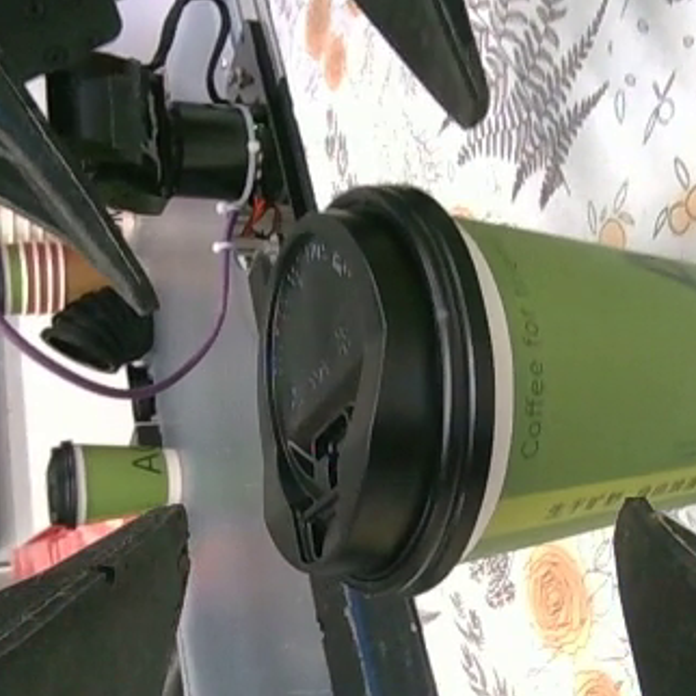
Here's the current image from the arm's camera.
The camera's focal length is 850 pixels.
Q: You're trying to reach the takeout coffee seen at (478,385). Move left or right?
A: Right.
Q: How far is the lid seen at (377,400) from the end effector fingertips? Roughly is fine.
A: About 2 cm.
Q: Please estimate how far the takeout coffee seen at (478,385) lies ahead of the gripper tips along its pointing axis. Roughly is fine.
A: About 2 cm.
